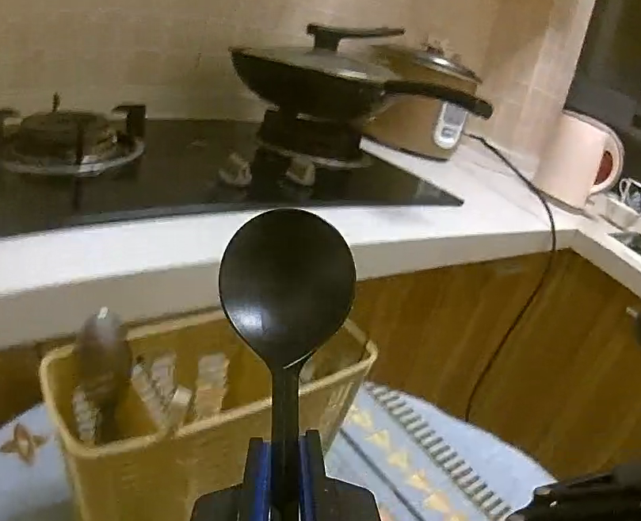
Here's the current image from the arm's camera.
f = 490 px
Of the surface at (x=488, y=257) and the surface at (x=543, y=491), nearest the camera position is the surface at (x=543, y=491).
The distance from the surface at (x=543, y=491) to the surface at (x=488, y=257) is 60.8 centimeters.
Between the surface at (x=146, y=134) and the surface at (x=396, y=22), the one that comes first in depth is the surface at (x=146, y=134).
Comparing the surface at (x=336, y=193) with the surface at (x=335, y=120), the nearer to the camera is the surface at (x=336, y=193).
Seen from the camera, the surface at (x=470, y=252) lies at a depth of 71.1 centimeters.
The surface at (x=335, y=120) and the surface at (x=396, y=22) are 59.1 centimeters apart.
